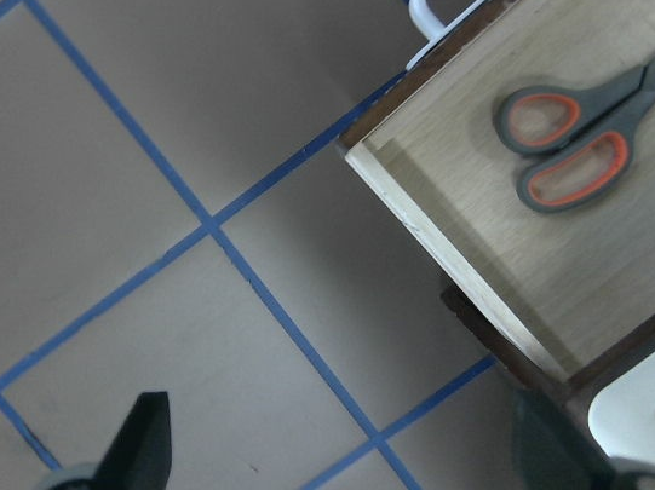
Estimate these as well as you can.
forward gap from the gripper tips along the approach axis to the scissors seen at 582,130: 18.2 centimetres
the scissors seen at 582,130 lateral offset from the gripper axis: 16.0 centimetres to the right
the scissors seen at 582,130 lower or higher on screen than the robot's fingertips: higher
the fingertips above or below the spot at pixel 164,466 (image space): above
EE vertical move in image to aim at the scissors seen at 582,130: up
